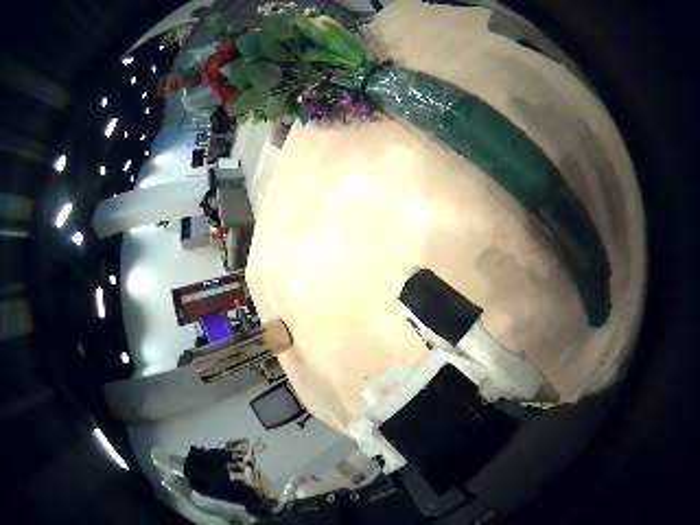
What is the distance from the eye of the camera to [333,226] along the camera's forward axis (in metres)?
0.232

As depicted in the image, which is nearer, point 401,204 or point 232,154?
point 401,204

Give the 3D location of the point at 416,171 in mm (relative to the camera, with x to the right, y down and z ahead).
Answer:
(67, -81, 137)

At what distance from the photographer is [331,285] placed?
26.1 cm

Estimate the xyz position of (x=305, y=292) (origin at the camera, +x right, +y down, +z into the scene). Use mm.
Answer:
(-81, 68, 328)

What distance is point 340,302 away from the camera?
25.5 cm

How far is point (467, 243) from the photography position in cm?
12.0

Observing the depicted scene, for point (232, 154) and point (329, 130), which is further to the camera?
point (232, 154)

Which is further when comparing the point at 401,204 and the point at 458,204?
the point at 401,204

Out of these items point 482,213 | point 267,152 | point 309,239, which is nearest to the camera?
point 482,213

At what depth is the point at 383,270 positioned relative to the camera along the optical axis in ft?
0.611

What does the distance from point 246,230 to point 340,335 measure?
3.024 m

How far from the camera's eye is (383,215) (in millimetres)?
173

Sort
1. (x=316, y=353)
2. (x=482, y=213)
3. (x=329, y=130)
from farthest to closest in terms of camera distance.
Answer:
(x=316, y=353)
(x=329, y=130)
(x=482, y=213)

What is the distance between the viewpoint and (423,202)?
0.140 m

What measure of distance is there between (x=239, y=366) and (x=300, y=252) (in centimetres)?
35.2

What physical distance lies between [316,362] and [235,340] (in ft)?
0.735

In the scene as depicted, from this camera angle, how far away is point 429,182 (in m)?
0.132

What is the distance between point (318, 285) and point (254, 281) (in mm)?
471

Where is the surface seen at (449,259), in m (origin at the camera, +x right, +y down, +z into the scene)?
(0.093, 0.001, 0.133)

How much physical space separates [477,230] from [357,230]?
130 millimetres

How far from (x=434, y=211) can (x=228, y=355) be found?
1.678 feet

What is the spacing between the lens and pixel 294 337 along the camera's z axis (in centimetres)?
43.8
